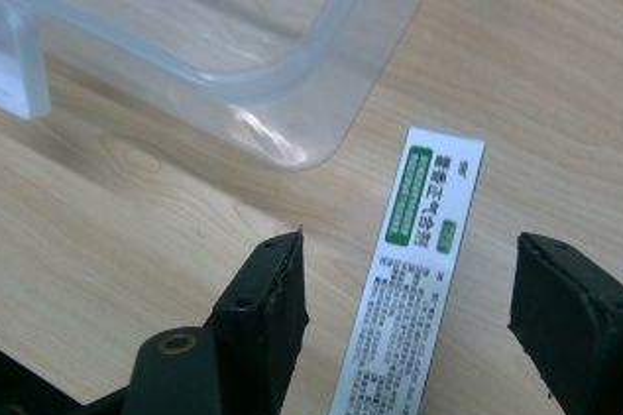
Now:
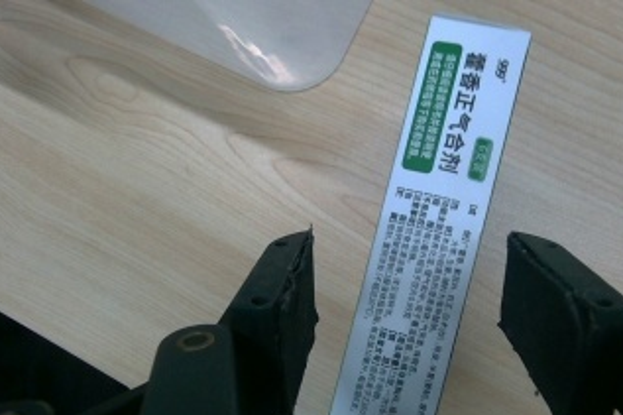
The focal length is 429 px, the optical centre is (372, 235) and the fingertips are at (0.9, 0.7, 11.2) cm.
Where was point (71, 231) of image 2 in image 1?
[89, 284]
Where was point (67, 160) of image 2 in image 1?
[92, 221]
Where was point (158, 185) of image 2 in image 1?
[172, 247]
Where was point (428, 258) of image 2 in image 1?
[404, 314]
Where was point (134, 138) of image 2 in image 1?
[154, 205]
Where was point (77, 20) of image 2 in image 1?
[114, 105]
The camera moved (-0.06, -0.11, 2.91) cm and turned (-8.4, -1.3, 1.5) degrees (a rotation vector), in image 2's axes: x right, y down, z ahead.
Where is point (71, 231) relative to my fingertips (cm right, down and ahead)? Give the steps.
Same point in image 1: (89, 284)
Lens distortion: small
Without the rotation = (89, 284) rotated by (8.4, 1.3, -1.5) degrees = (105, 228)
Shift in x = 105 − 71 = 34 px
Pixels from centre = 105 − 372 = -267 px
Depth = (focal length × move right − pixels from centre × move ahead) ÷ shift = (429 × (-0.06) − (-267) × 2.91) ÷ 34 = (-25.74 − (-776.97)) ÷ 34 = 751.23 ÷ 34 = 22.1 cm
Right of the camera ≈ -15.7 cm
Down from the camera ≈ -0.2 cm
From the fingertips = (right, down, depth) − fingertips = (-15.7, -0.2, 22.1) − (0.9, 0.7, 11.2) = (-16.6, -0.9, 10.9) cm
If I closed now, would that point be between the fingertips? no
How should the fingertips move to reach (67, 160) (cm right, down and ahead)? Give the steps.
Same point in image 1: (92, 221)
Lens distortion: small
Without the rotation = (92, 221) rotated by (8.4, 1.3, -1.5) degrees = (101, 165)
Shift in x = 101 − 67 = 34 px
Pixels from centre = 101 − 372 = -271 px
Depth = (focal length × move right − pixels from centre × move ahead) ÷ shift = (429 × (-0.06) − (-271) × 2.91) ÷ 34 = (-25.74 − (-788.61)) ÷ 34 = 762.87 ÷ 34 = 22.4 cm
Right of the camera ≈ -16.1 cm
Down from the camera ≈ -4.0 cm
From the fingertips = (right, down, depth) − fingertips = (-16.1, -4.0, 22.4) − (0.9, 0.7, 11.2) = (-17.0, -4.7, 11.2) cm
If I closed now, would that point be between the fingertips? no
